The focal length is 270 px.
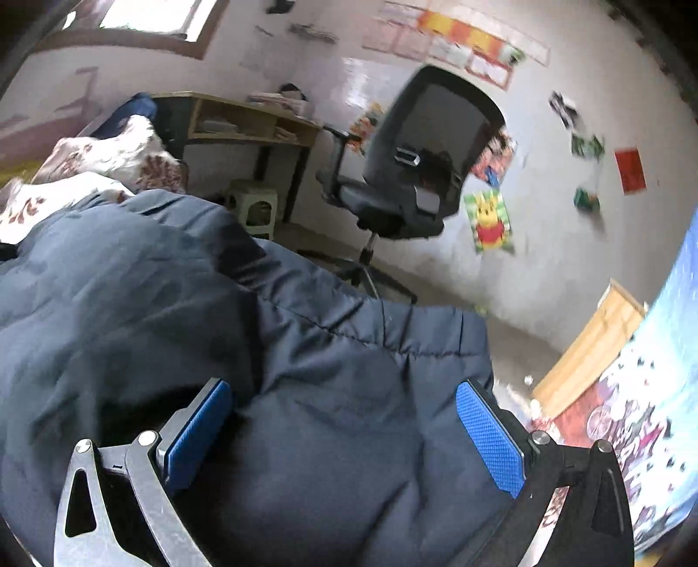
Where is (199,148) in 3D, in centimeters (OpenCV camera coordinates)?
(-75.6, -80.7, 106.6)

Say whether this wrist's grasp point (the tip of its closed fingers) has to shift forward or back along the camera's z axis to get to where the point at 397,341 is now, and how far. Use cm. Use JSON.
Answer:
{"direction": "forward", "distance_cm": 4.8}

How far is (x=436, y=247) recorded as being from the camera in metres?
1.631

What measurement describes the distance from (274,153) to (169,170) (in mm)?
1335

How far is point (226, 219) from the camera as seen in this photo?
155 mm

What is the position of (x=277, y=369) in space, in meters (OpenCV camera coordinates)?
(-0.035, 0.034, 0.134)

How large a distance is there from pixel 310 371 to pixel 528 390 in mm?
1441

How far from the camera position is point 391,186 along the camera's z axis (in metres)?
0.764

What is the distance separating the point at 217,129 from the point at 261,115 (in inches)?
11.37

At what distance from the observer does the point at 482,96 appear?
0.561 m

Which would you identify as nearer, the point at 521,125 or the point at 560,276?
the point at 521,125

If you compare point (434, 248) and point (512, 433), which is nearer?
point (512, 433)

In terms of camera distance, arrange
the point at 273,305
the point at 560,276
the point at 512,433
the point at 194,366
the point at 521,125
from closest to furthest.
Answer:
the point at 512,433 → the point at 194,366 → the point at 273,305 → the point at 521,125 → the point at 560,276

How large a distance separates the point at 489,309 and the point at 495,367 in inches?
24.36

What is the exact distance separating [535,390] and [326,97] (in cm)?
211.5

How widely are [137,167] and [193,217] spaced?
487 millimetres

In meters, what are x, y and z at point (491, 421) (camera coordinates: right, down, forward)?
(0.049, 0.039, 0.073)

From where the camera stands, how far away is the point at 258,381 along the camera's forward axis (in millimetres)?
124

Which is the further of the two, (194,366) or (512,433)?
(194,366)

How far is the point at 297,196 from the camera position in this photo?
173.8cm

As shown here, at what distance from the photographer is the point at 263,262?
169mm

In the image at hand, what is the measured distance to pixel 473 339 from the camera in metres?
0.178

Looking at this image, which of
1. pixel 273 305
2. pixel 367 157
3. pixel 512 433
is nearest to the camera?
pixel 512 433

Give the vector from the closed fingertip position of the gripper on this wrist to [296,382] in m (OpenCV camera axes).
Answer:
(-0.026, 0.005, 0.005)

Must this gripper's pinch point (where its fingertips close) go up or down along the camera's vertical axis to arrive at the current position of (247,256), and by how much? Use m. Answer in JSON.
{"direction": "up", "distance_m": 0.066}

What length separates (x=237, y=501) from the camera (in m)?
0.074

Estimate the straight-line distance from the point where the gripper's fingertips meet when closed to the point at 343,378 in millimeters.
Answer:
18
